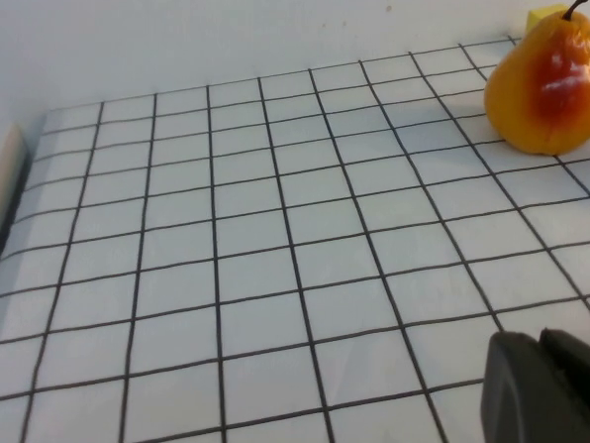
The distance between the lens and pixel 283,347 is 33.8 cm.
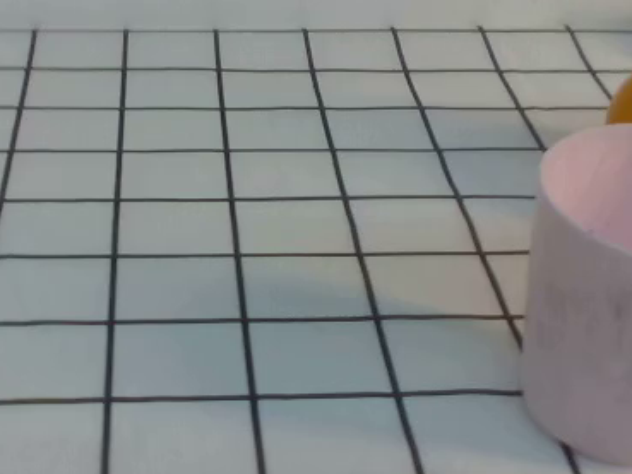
The distance between the lens and pixel 302,72 is 57.6 cm.
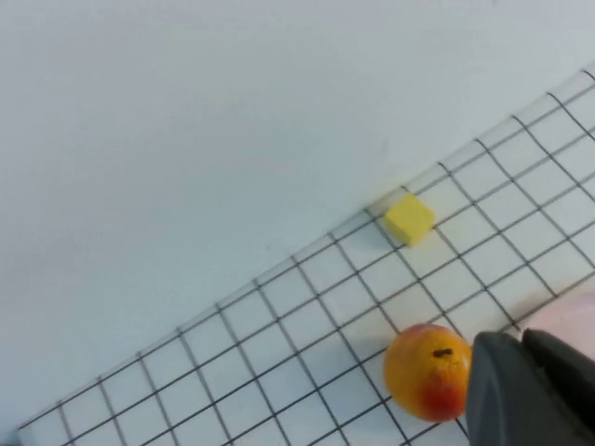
The distance between the lens and pixel 526,256 is 58.2 cm.
